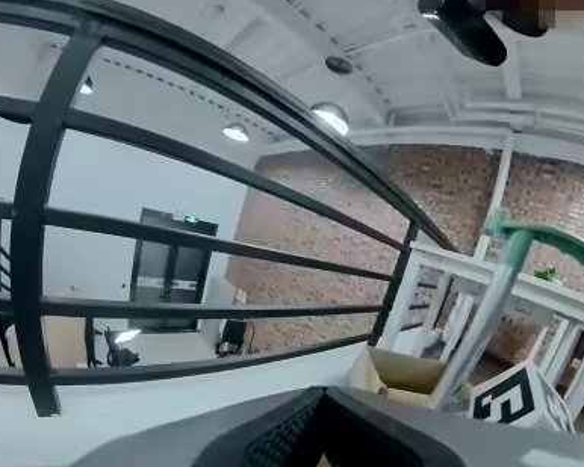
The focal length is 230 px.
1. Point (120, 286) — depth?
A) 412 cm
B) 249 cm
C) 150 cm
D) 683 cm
A
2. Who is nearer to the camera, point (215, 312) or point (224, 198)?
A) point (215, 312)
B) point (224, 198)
A
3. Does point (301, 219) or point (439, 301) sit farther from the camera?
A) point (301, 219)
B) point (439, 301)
A
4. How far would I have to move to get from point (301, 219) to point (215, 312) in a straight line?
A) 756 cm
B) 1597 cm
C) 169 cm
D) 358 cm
D
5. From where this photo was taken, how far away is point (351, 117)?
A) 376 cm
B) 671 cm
A
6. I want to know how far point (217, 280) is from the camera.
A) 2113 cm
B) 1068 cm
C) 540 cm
C
